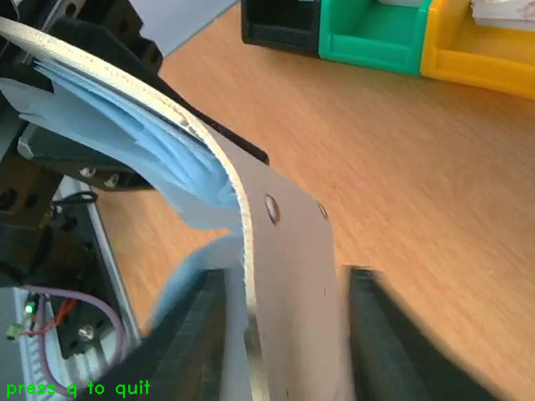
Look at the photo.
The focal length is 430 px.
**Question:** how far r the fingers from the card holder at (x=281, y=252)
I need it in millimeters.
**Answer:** 9 millimetres

